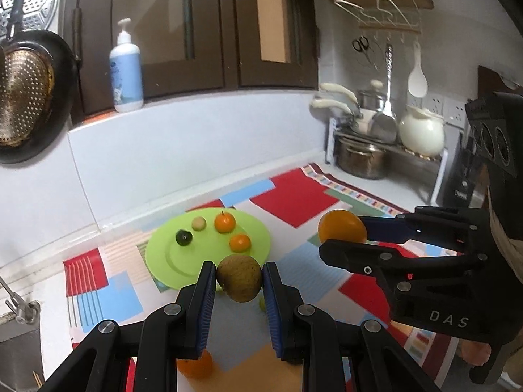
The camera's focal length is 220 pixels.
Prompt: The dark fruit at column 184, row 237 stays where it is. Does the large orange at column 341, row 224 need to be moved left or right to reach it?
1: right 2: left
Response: 2: left

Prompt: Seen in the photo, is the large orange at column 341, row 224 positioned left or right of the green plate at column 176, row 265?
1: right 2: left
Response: 1: right

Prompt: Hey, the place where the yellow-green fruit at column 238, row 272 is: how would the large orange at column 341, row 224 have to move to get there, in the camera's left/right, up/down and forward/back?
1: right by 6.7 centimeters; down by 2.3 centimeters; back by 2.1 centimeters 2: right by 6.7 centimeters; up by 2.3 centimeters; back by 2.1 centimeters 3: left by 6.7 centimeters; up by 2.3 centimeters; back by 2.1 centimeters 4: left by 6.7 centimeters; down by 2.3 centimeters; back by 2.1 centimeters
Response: 4: left by 6.7 centimeters; down by 2.3 centimeters; back by 2.1 centimeters

